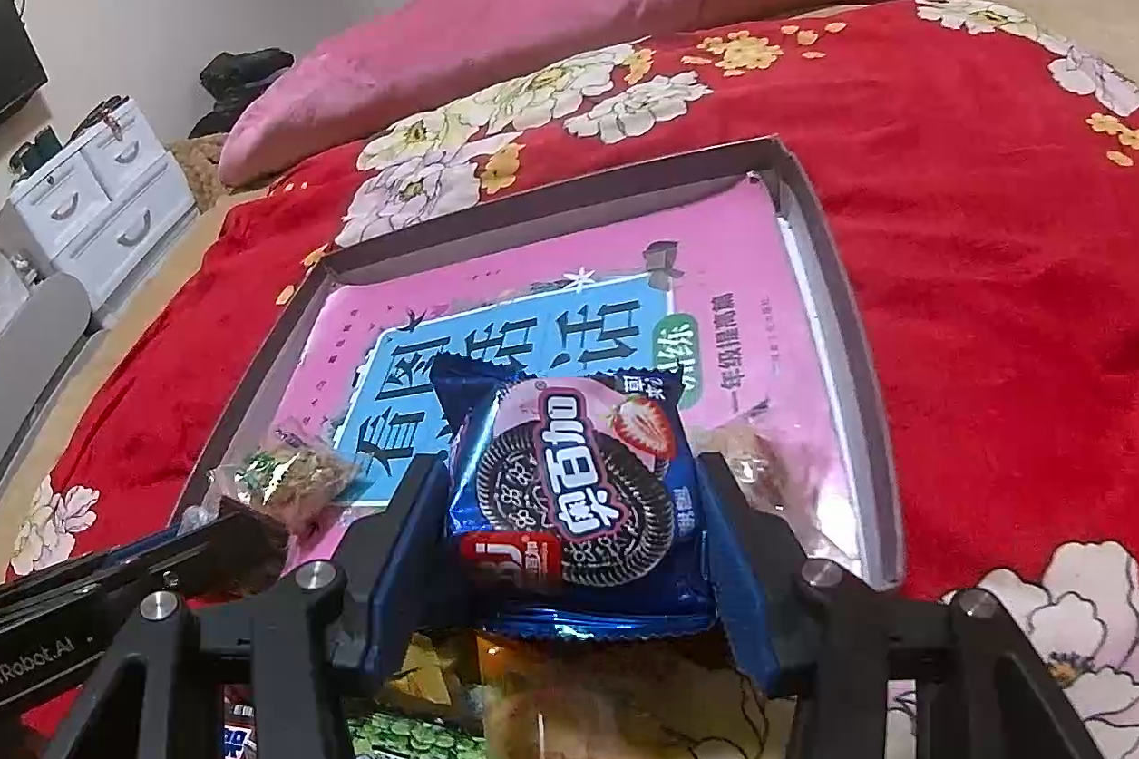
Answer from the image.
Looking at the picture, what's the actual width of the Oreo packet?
50 mm.
